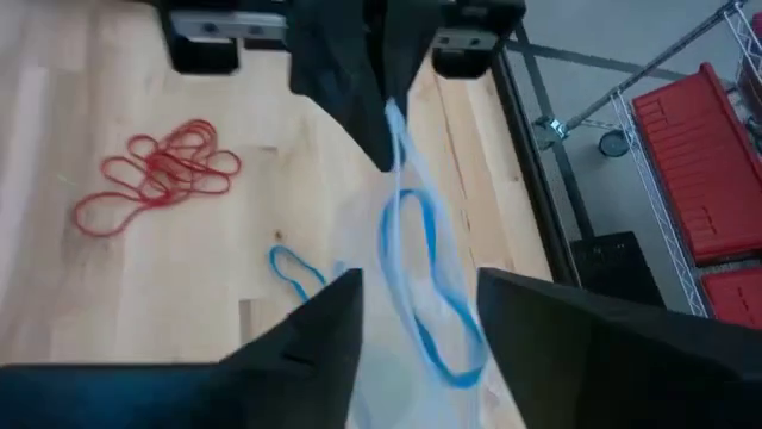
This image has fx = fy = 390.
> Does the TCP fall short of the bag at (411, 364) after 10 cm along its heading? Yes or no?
Yes.
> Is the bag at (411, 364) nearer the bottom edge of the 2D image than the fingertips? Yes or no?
Yes.
